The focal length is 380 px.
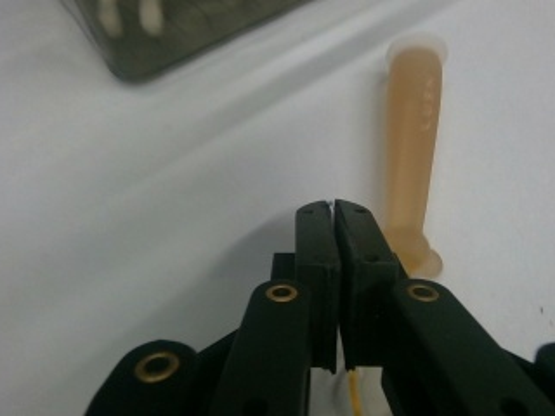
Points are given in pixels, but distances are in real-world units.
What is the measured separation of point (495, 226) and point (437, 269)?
2.8cm

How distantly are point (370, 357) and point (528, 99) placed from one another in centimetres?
12.4

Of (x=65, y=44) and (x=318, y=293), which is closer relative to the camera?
(x=318, y=293)

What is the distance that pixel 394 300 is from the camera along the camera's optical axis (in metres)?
0.07

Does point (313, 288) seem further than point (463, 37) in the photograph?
No

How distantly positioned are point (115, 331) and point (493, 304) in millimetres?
109

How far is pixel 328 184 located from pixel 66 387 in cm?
9.3

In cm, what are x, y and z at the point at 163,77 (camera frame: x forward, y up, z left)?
(13.7, 4.7, 4.1)

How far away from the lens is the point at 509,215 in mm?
120

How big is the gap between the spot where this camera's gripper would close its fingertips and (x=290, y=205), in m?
0.02

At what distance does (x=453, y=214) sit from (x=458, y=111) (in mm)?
42

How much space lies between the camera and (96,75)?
137mm

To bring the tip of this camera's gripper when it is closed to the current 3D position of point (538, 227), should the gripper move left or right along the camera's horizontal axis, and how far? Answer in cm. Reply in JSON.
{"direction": "right", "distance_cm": 7.0}

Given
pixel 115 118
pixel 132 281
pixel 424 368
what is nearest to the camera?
pixel 424 368

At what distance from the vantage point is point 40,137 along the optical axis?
0.13 m

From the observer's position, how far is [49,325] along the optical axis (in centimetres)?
10.5

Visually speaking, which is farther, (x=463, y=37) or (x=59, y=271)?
(x=463, y=37)

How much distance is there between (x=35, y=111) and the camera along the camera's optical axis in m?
0.13

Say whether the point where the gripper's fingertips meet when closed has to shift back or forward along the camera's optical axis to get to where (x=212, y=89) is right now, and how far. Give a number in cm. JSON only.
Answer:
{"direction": "forward", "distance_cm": 2.5}

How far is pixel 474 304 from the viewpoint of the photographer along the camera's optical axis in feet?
0.36

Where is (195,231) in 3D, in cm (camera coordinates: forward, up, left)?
(11.6, -0.7, 2.5)

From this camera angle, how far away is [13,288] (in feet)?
0.35

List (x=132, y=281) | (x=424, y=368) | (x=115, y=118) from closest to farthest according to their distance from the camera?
1. (x=424, y=368)
2. (x=132, y=281)
3. (x=115, y=118)

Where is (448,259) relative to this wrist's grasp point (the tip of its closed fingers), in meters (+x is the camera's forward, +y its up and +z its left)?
(0.003, -0.009, -0.037)

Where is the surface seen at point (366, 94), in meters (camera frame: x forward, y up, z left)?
(0.138, 0.042, -0.033)

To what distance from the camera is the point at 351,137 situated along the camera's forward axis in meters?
0.13

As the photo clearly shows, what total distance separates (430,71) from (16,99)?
145mm
